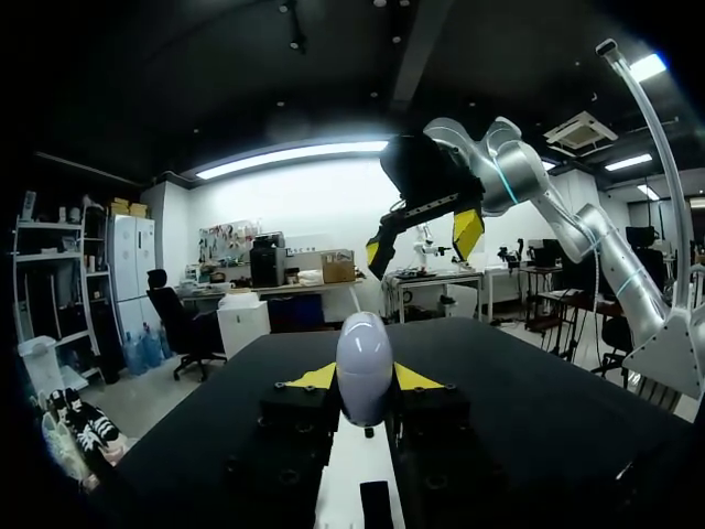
Operator: Given the point at (179, 195) and the point at (201, 416), return the one farther from the camera. Format: JSON
Robot: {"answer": "point at (179, 195)"}
Operator: For this image, determine the depth of the point at (345, 105). Use metres. Format: JSON
Robot: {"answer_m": 2.46}
Operator: Which is closest to the camera between the point at (308, 121) and the point at (273, 203)? Format: JSON
Robot: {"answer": "point at (308, 121)"}
Operator: depth check: the point at (212, 428) beyond the point at (359, 183)? Format: JSON
Robot: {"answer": false}
